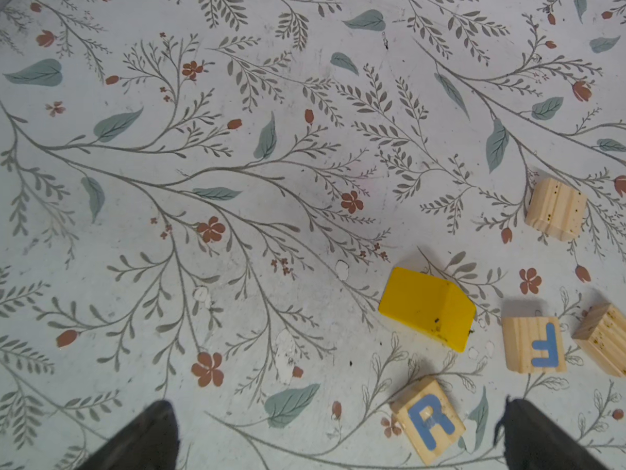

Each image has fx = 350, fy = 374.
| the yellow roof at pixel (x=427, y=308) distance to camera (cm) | 19.3 |
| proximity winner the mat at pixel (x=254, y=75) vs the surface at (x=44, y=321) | surface at (x=44, y=321) |
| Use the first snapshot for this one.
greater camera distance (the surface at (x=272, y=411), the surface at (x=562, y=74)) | surface at (x=562, y=74) |
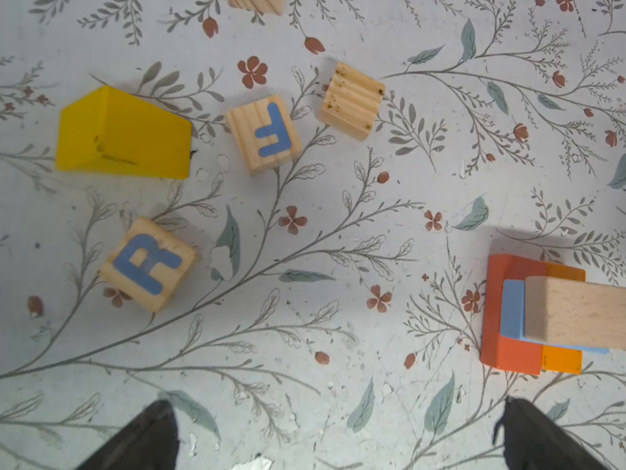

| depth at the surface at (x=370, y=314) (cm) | 19.1 |
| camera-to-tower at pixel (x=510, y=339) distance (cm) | 18.4 |
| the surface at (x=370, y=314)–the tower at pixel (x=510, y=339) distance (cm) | 7.9 |
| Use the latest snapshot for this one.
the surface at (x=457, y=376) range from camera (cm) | 19.5 |
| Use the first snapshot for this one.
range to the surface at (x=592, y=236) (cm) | 22.7 |
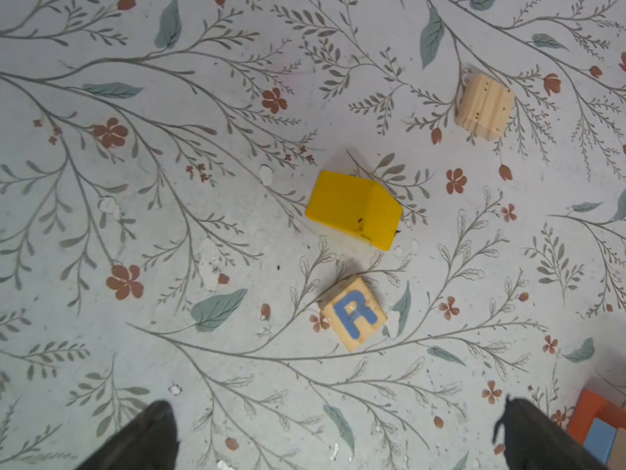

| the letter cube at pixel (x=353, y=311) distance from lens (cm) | 20.3 |
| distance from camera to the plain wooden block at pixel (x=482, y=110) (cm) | 21.3 |
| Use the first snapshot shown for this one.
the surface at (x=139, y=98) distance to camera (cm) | 24.1 |
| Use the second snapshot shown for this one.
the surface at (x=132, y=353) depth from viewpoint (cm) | 17.1 |
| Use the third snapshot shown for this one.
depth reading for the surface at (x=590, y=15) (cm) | 24.1 |
